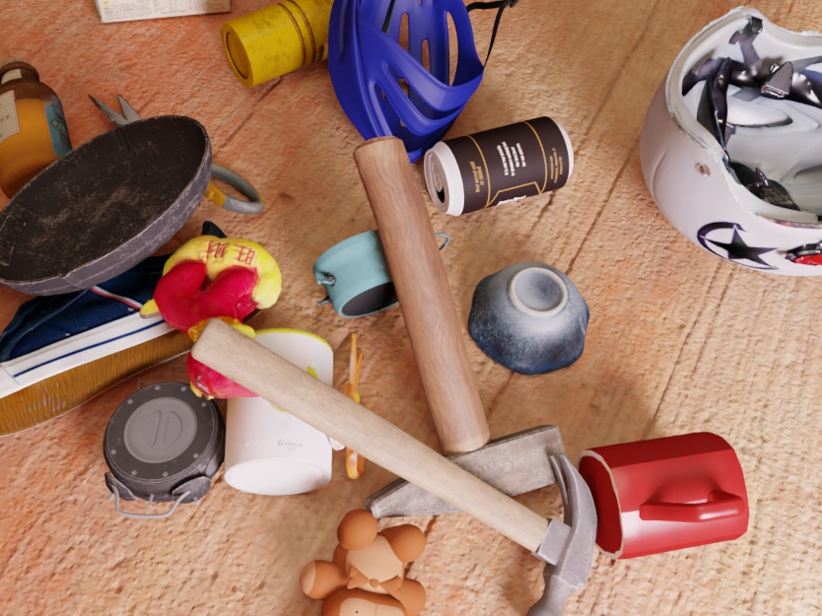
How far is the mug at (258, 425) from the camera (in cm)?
69.8
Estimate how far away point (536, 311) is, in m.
0.755
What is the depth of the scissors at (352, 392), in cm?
71.6
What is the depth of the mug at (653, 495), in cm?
66.2
